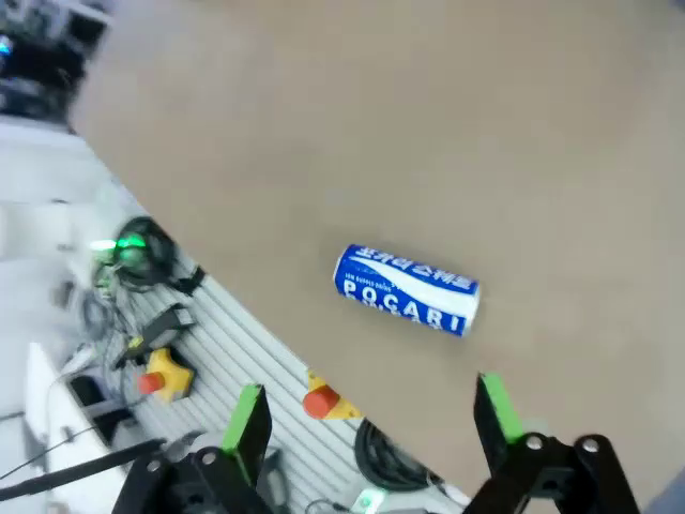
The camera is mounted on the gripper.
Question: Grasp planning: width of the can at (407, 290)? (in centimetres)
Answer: 5.2 centimetres

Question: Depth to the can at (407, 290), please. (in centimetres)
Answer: 34.1 centimetres

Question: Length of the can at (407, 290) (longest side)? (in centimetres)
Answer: 13.7 centimetres

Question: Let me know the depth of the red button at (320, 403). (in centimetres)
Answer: 46.7 centimetres

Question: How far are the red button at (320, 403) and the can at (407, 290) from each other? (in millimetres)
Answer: 215 millimetres

